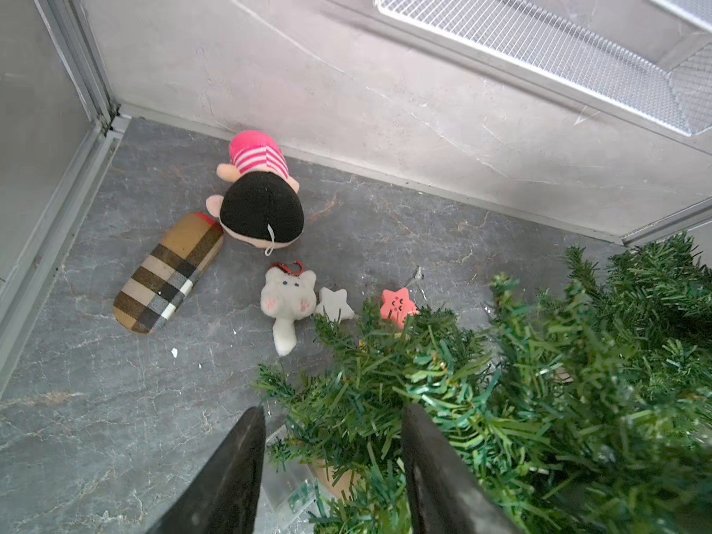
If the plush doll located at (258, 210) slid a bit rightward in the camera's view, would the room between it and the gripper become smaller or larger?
Smaller.

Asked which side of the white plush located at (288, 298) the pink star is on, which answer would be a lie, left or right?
Left.

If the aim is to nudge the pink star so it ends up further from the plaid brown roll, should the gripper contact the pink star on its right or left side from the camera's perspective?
Left.

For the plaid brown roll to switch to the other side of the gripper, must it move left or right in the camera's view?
Right.

